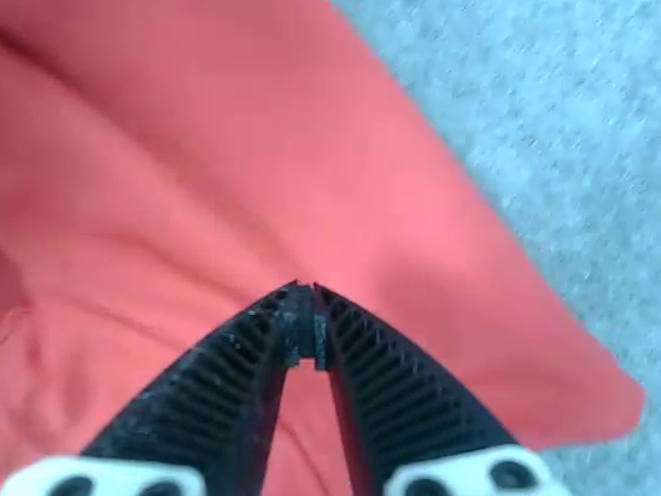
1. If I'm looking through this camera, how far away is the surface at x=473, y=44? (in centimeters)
~17.5 cm
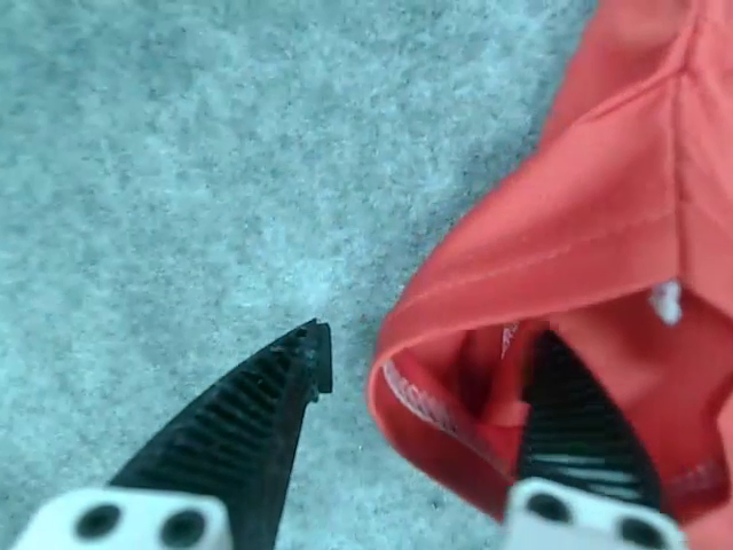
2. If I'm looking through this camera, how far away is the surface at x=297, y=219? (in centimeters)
~13.9 cm
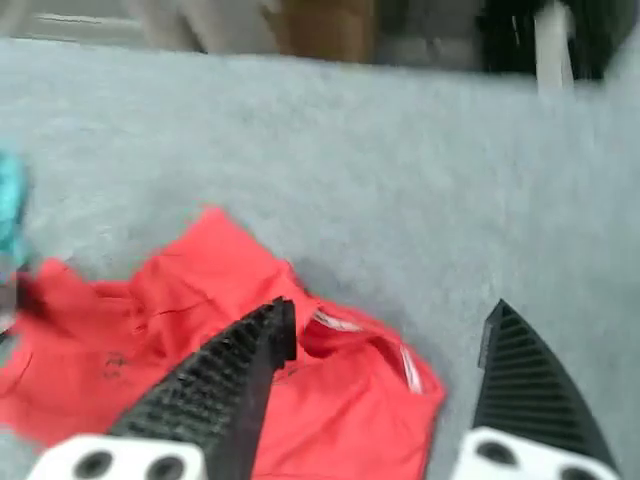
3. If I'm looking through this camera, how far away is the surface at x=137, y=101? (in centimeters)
~44.6 cm
